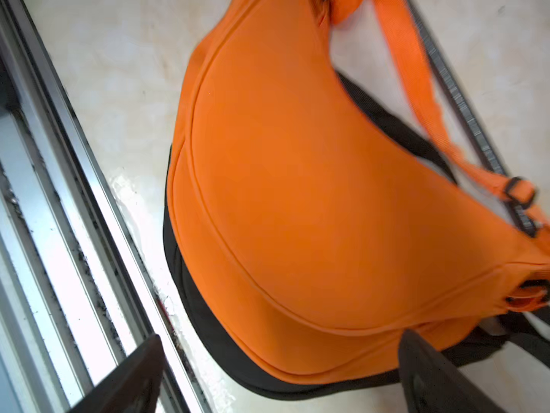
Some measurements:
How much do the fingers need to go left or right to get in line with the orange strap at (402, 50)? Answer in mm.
118 millimeters to the right
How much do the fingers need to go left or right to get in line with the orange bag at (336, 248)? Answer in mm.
41 millimeters to the right
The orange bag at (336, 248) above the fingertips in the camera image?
yes
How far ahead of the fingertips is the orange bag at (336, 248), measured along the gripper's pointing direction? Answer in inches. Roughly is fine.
roughly 3 inches
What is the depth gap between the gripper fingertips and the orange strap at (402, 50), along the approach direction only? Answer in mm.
roughly 220 millimeters
